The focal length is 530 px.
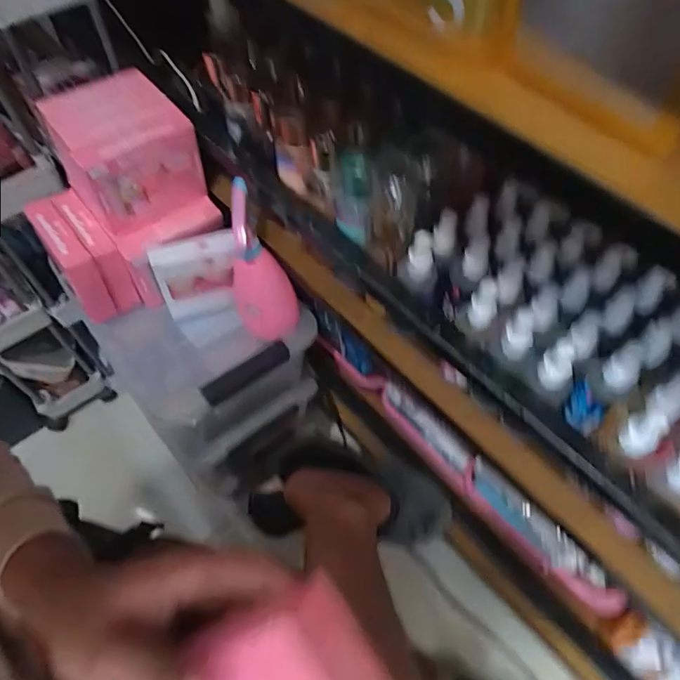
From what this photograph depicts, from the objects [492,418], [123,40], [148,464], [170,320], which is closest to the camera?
[492,418]

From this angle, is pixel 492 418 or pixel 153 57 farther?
pixel 153 57

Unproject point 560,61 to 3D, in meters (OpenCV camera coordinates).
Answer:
(0.124, -0.157, 0.297)

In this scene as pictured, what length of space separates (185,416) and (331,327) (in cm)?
31.2

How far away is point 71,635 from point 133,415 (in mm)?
1073

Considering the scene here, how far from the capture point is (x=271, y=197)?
24.95 inches

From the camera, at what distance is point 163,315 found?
2.609 feet

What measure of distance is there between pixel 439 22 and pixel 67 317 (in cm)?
91.0

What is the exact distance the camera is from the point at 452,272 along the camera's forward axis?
554 millimetres

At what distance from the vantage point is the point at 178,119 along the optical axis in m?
0.68

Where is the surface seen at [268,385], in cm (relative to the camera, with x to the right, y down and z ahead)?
(-10.8, 6.9, 80.1)

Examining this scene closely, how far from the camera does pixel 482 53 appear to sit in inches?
12.45

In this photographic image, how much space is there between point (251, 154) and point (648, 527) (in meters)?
0.58

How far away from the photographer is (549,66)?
29.9 centimetres

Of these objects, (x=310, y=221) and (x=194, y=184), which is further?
(x=194, y=184)

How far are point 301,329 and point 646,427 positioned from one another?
0.48m

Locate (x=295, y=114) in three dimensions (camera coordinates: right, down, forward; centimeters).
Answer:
(-4.8, -24.0, 56.3)

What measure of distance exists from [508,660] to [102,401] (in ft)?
3.28

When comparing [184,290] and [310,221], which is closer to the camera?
[310,221]

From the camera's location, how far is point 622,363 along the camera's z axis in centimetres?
44.4

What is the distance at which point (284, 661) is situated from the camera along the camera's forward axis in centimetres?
20.6

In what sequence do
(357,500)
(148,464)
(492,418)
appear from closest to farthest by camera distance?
(492,418)
(357,500)
(148,464)

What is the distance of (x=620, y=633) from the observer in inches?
25.29
